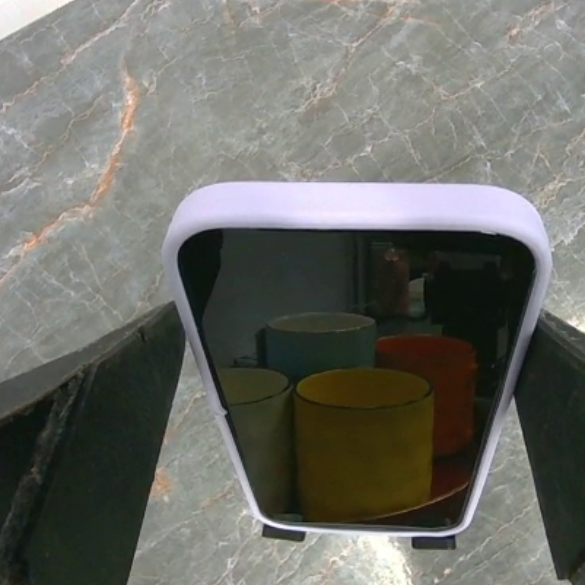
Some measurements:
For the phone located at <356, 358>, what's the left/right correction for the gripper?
right by 3 millimeters

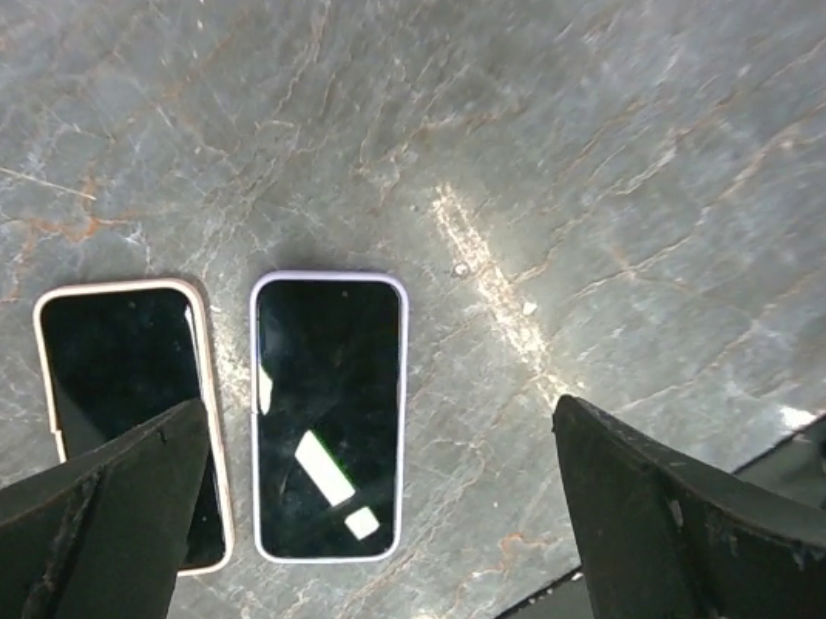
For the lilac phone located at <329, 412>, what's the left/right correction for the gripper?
left by 26 millimeters

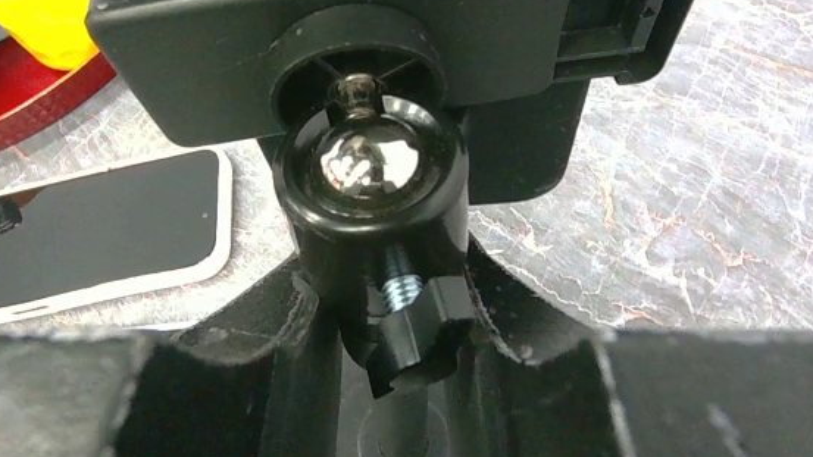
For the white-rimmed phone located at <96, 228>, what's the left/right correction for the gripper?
left by 152 millimeters

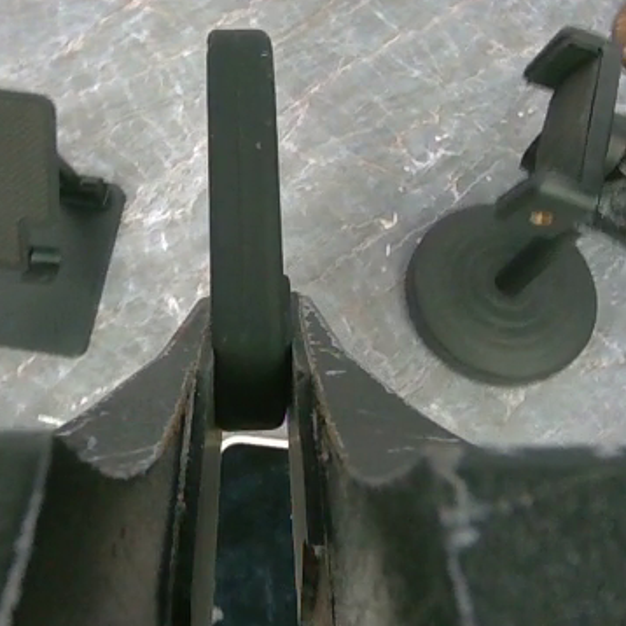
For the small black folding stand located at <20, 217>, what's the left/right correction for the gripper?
left by 120 millimeters

